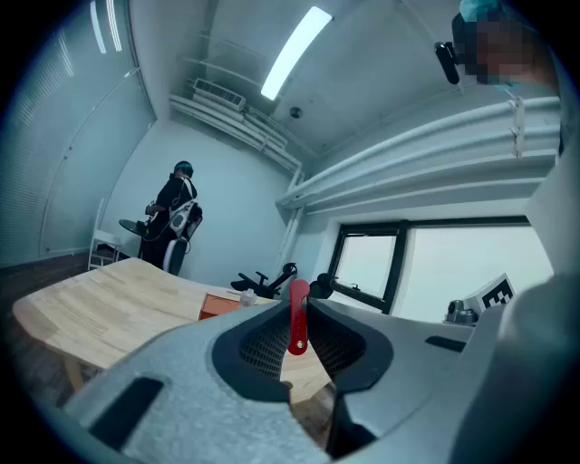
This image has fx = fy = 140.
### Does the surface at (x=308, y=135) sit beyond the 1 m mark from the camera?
Yes

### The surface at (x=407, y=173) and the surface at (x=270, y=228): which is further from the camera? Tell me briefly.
The surface at (x=270, y=228).

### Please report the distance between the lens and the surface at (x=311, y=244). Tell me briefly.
I'd say 2.04 m.

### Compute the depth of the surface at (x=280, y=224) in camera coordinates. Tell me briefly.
2.66 m from the camera.

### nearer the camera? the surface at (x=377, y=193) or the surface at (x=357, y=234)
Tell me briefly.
The surface at (x=377, y=193).

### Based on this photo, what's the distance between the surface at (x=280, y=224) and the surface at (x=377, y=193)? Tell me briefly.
~1.78 m

